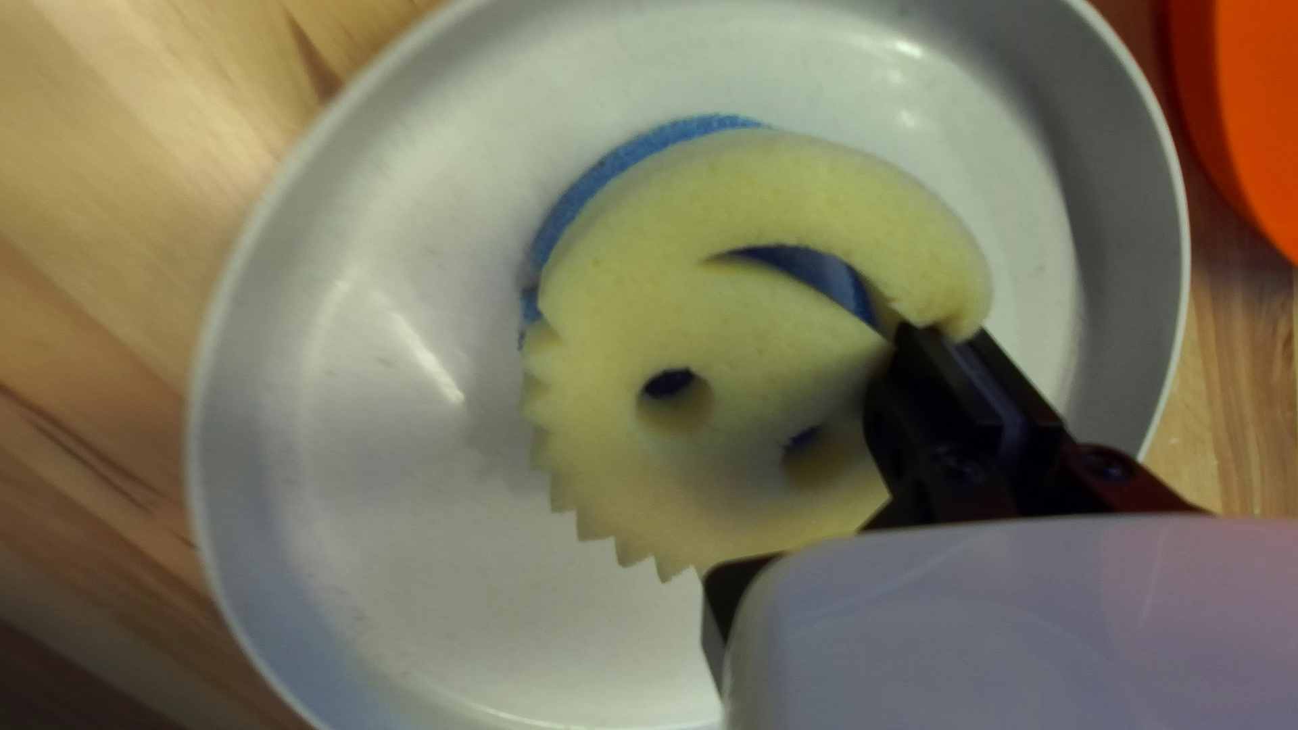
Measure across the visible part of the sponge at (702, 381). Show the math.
Physical span ≈ 9.5 cm
Endpoints: (614, 543), (833, 144)
Apparent span = √((833 - 614)² + (543 - 144)²) = 455 px
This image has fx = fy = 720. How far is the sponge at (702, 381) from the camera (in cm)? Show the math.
Distance = focal length × physical span / apparent span = 720 × 9.5 / 455 = 15.0 cm
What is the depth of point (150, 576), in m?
0.175
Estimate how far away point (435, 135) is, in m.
0.147
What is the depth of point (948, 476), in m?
0.109
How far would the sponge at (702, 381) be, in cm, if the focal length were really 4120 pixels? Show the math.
Distance = focal length × physical span / apparent span = 4120 × 9.5 / 455 = 86.0 cm
